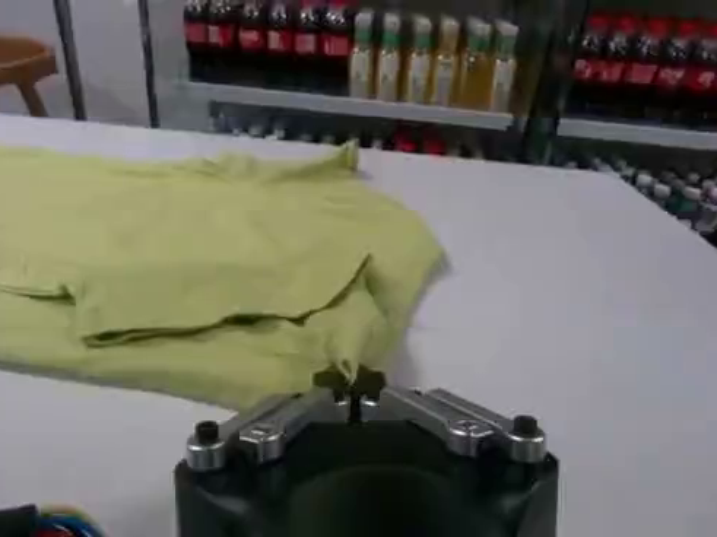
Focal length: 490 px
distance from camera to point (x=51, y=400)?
About 0.211 m
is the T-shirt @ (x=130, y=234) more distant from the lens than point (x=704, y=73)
No
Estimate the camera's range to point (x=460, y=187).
About 0.507 m
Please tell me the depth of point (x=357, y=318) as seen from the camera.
About 0.279 m
